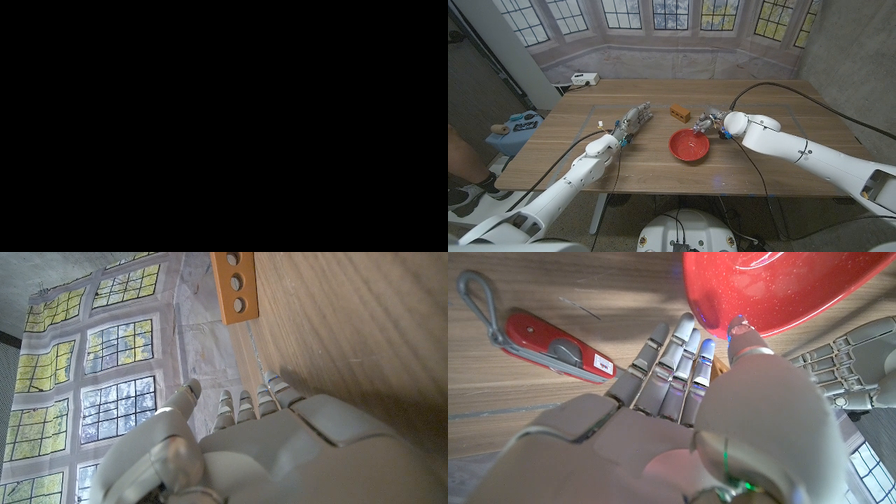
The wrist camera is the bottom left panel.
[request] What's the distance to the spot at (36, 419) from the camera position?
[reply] About 58.4 centimeters.
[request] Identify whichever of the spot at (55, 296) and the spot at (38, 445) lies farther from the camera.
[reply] The spot at (55, 296).
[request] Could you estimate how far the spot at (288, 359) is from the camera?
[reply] About 17.3 centimeters.
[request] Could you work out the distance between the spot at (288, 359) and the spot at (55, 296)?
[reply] About 112.9 centimeters.
